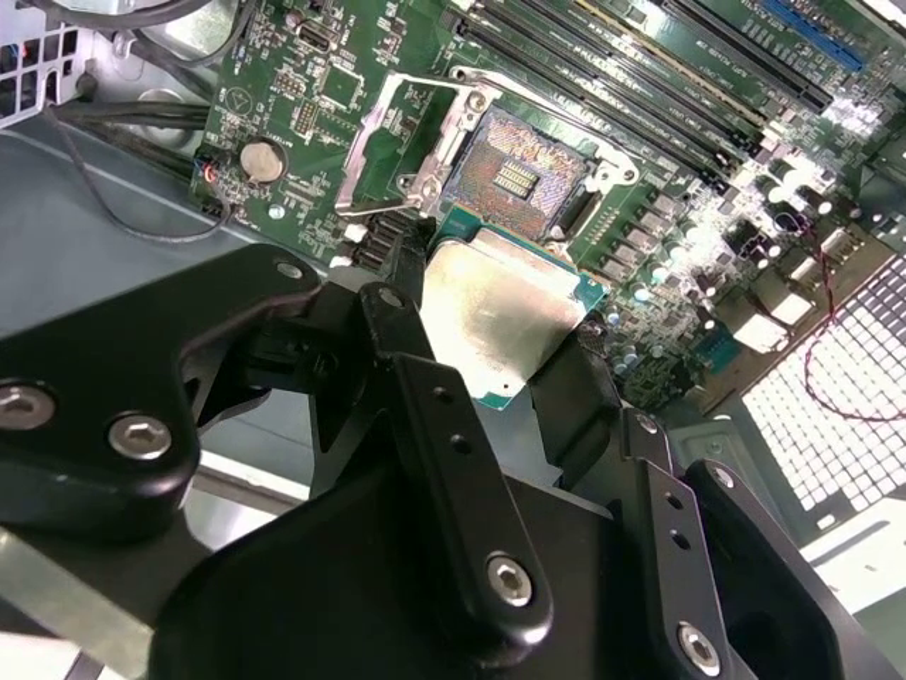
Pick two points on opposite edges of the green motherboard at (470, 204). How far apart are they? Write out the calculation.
True size ≈ 32.7 cm
Edges: (201, 204), (858, 204)
Size in the image = 858 - 201 = 657 px
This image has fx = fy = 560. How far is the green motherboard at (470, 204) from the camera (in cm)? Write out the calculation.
Depth = focal length * true size / size in the image = 560 * 32.7 / 657 = 27.9 cm
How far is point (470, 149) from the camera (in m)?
0.264
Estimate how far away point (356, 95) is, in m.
0.256
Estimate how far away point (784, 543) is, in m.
0.100
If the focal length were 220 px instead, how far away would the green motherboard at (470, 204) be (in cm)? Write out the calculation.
Depth = focal length * true size / size in the image = 220 * 32.7 / 657 = 10.9 cm
